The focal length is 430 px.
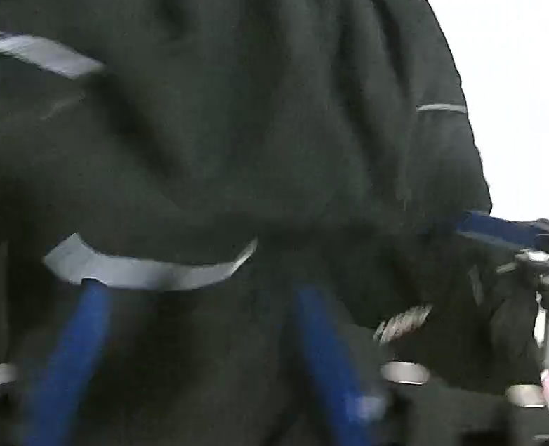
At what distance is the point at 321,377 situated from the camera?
0.264 ft

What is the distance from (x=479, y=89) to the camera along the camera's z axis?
1.681ft

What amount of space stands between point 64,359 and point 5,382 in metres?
0.013

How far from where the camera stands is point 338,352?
0.266ft

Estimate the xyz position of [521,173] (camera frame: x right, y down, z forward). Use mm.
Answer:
(354, -58, 543)

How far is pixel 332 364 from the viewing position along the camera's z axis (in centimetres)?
7.9

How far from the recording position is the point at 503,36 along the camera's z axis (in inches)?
23.77

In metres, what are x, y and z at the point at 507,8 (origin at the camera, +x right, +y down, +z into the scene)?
(0.430, -0.356, 0.619)

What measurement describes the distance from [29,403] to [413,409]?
0.064m

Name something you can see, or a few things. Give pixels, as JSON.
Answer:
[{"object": "large black garment", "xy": [187, 88]}]

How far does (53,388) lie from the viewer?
66 millimetres

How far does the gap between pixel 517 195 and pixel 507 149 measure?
0.064 m

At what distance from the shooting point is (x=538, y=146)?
0.612 meters

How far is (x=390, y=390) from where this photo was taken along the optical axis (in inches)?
2.81
